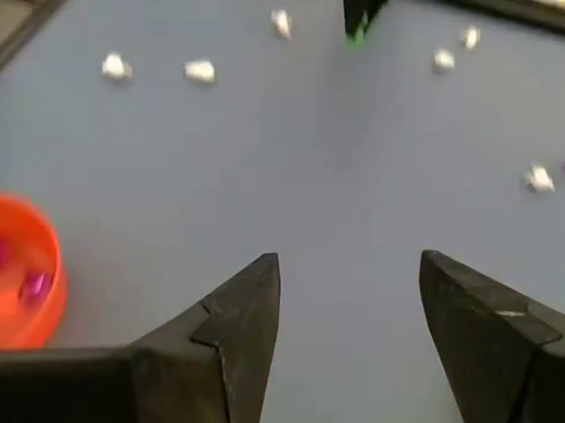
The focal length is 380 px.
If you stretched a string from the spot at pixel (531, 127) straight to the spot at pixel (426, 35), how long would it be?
18.5 cm

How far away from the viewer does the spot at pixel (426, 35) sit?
49.8 cm

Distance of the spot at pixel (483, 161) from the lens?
38.1 cm

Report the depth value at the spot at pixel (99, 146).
33.0 cm

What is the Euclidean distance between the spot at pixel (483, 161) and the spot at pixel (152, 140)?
32.4 cm

